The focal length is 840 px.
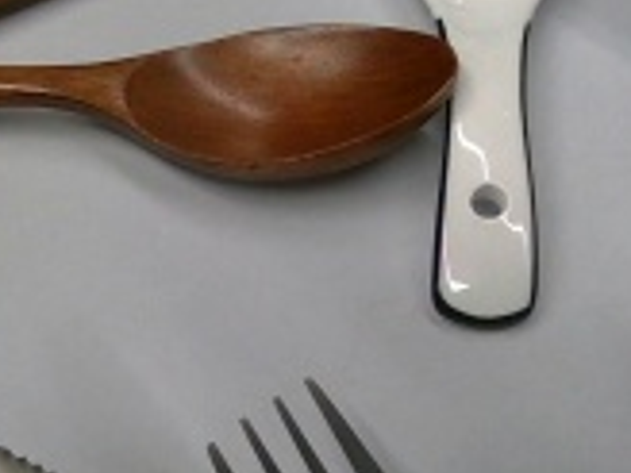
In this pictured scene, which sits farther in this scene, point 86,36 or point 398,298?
point 86,36

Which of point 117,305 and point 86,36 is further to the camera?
point 86,36

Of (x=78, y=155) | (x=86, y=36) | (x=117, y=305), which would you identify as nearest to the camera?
(x=117, y=305)

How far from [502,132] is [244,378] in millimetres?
67

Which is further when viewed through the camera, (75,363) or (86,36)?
(86,36)

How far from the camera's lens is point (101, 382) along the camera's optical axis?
138 millimetres

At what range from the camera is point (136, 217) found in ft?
0.529

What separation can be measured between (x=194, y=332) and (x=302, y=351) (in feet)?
0.063

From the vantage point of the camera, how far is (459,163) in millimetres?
156

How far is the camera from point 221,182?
0.166 metres

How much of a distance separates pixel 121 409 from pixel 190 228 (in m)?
0.039

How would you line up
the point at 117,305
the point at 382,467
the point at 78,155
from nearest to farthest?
the point at 382,467
the point at 117,305
the point at 78,155

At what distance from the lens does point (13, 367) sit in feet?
0.462

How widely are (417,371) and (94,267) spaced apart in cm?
6.2

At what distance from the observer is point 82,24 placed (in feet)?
0.658

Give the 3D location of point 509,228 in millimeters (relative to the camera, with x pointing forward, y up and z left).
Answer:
(148, 1, -34)

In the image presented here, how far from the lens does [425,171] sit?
0.541 ft

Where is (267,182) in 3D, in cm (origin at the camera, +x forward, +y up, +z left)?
(16.5, 1.0, 1.0)

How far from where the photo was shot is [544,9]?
195 mm

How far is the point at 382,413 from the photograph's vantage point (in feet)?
0.434

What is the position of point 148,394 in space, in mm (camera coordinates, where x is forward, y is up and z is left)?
(136, -26, 28)

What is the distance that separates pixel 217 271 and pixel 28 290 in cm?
3.5

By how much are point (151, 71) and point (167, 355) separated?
0.200 feet
